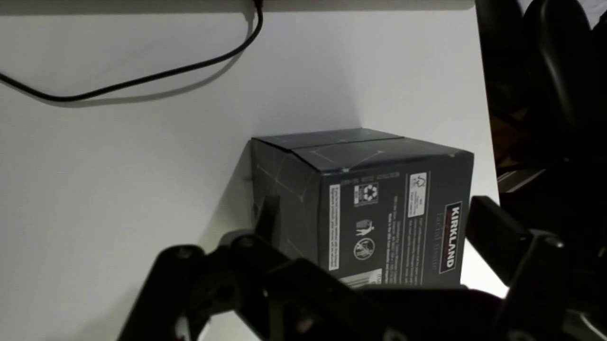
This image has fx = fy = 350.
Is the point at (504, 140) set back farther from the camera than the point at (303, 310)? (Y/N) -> Y
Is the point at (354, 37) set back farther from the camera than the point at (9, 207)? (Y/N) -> Y
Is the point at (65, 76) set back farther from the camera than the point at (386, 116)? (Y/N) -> N
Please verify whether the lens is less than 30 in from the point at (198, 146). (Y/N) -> Y
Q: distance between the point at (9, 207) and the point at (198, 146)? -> Somewhere around 5.3 in.
